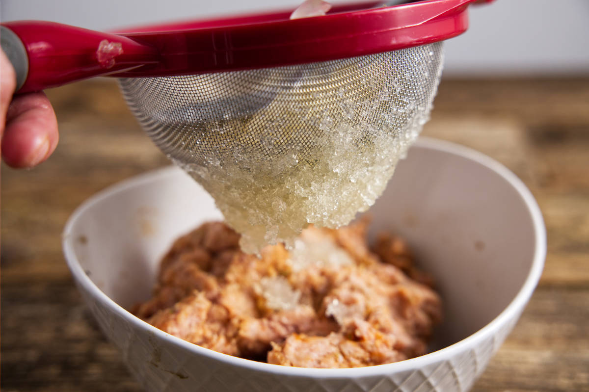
the ground meat in bowl or the fine metal mesh farther away:
ground meat in bowl
